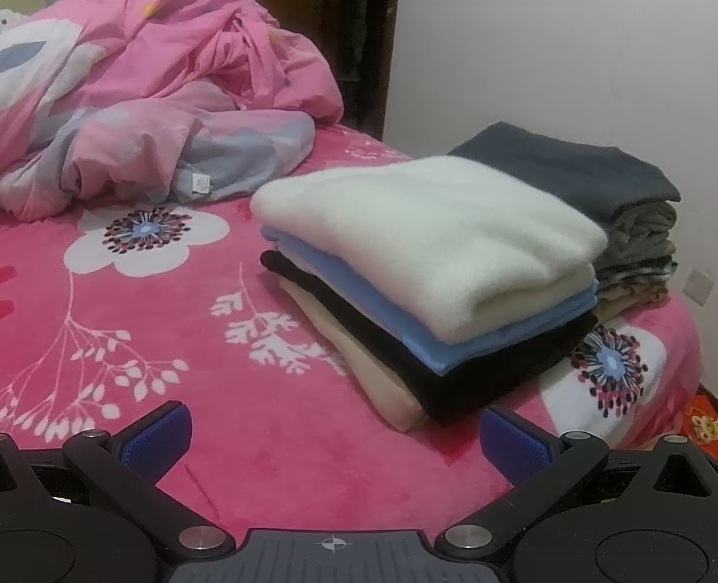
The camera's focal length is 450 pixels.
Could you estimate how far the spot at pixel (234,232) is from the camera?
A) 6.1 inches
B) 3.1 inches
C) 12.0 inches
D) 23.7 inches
D
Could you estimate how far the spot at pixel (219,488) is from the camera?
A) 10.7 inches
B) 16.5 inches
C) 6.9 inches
A
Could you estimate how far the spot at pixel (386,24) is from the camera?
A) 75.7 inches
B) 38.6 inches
A
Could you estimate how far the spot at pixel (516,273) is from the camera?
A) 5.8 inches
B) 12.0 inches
B
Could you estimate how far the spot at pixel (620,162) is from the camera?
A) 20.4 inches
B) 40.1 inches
A
